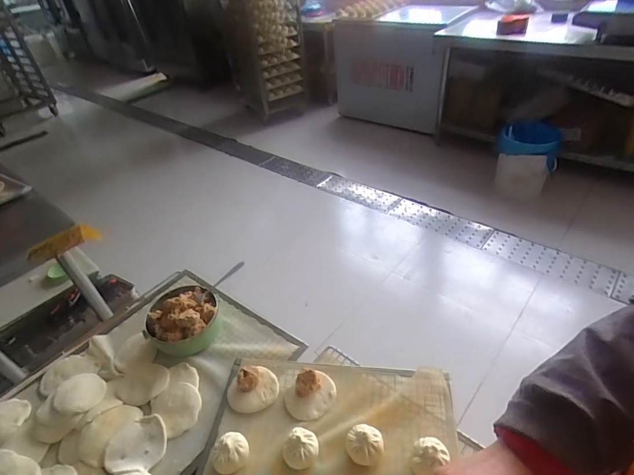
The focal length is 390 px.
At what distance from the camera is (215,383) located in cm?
71.6

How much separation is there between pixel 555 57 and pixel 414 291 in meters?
1.38

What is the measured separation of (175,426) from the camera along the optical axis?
0.66 meters

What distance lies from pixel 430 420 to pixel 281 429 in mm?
240

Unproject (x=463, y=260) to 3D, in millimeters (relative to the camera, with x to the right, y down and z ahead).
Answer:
(761, 119, 2003)

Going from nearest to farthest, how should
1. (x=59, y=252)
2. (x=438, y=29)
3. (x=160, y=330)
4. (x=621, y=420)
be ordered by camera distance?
(x=621, y=420) < (x=160, y=330) < (x=59, y=252) < (x=438, y=29)

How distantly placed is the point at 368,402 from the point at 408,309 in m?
1.30

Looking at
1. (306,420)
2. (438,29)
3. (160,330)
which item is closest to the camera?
(306,420)

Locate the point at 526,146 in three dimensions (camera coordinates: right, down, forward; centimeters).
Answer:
(116.5, -50.4, 214.2)

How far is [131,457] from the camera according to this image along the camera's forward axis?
62.3cm

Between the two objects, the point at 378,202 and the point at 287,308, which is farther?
the point at 378,202

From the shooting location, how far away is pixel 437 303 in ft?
6.28

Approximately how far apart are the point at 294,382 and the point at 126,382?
0.33 m

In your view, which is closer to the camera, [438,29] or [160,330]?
[160,330]

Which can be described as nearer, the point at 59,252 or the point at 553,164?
the point at 59,252

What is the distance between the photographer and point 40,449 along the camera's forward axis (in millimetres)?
651

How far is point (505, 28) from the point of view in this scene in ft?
6.45

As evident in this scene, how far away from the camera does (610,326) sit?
1.265 feet

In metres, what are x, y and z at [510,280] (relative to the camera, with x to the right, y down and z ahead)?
(0.949, 0.211, 1.886)

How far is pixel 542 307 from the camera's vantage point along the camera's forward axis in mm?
1754

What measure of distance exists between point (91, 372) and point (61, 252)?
627mm

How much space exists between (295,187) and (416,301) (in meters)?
1.25

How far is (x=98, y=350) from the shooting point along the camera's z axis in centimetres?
79.7
